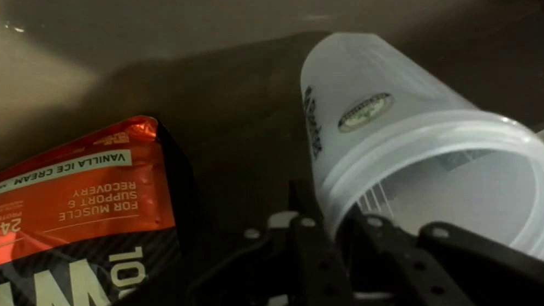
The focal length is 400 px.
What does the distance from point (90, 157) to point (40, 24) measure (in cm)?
9.9

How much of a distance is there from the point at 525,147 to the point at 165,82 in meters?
0.236

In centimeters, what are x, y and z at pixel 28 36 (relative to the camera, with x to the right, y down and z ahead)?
(-14.2, -6.8, 22.8)

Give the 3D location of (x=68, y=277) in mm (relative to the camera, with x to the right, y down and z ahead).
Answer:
(-130, 79, 245)

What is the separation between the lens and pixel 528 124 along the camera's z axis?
1.270 feet

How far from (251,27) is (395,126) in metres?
0.177

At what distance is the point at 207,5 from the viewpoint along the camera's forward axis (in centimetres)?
26.1

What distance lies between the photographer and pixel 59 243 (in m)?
0.249

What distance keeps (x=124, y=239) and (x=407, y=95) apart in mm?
193

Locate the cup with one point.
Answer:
(376, 88)

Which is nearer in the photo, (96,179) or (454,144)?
(454,144)

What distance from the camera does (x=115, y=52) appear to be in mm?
260

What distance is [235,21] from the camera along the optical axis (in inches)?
11.03

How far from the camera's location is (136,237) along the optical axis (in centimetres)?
25.6

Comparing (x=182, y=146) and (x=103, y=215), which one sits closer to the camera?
(x=103, y=215)

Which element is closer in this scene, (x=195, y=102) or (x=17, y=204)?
(x=17, y=204)

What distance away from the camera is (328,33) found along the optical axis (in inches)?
12.78

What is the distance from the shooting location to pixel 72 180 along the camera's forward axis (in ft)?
0.901
